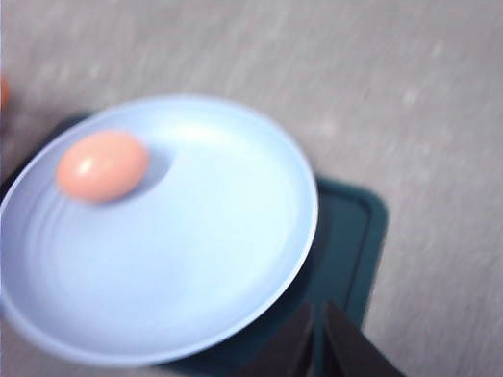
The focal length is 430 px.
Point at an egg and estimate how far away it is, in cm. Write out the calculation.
Pixel: (103, 165)
Endpoints: (86, 136), (117, 198)
Size in pixels = sqrt((117 - 86)^2 + (198 - 136)^2) = 69 px
Physical size: about 4.4 cm
Distance = focal length * physical size / size in pixels = 430 * 4.4 / 69 = 27.4 cm
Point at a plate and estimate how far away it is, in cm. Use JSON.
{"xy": [150, 276], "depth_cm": 27.9}
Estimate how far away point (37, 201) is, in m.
0.292
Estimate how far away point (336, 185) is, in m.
0.333
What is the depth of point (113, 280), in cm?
27.6
